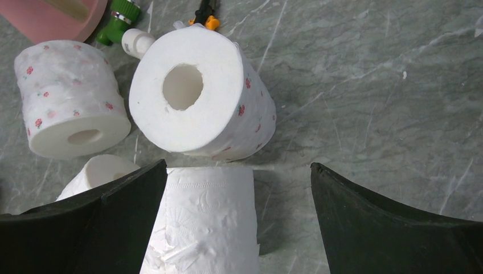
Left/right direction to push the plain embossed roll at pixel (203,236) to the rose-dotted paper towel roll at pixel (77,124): left.
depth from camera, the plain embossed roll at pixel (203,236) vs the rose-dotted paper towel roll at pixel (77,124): closer
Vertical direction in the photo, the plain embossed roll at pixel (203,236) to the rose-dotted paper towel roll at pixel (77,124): up.
